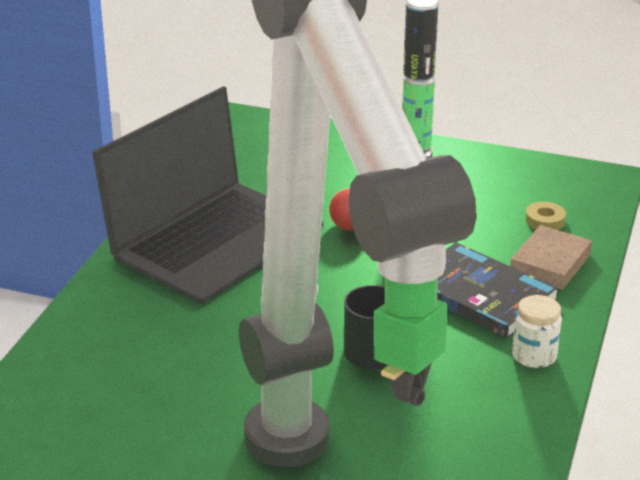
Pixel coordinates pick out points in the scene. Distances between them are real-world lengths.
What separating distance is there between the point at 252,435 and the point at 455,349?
1.283 feet

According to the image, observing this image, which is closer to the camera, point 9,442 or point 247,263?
point 9,442

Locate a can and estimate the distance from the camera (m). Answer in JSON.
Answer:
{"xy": [419, 109], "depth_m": 2.253}

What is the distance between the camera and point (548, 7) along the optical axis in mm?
5285

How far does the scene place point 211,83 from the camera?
15.459ft

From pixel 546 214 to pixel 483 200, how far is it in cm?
12.1

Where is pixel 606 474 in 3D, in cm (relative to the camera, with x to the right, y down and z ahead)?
(64.8, 53.0, 305.2)

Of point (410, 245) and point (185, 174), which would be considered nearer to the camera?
point (410, 245)

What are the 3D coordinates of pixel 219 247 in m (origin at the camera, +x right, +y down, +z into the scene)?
(-0.172, 0.013, 2.317)

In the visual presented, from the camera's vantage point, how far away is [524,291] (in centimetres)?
219.1

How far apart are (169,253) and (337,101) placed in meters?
0.947

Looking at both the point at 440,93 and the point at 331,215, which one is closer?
the point at 331,215

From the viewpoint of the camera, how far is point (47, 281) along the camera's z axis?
3586 millimetres

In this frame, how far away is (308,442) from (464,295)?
17.57 inches

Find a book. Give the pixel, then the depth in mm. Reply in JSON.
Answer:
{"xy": [486, 288], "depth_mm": 2197}

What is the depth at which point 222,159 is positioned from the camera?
8.039 ft

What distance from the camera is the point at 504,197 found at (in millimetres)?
2484

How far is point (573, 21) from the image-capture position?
16.971 feet

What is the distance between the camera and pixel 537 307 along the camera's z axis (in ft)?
6.658
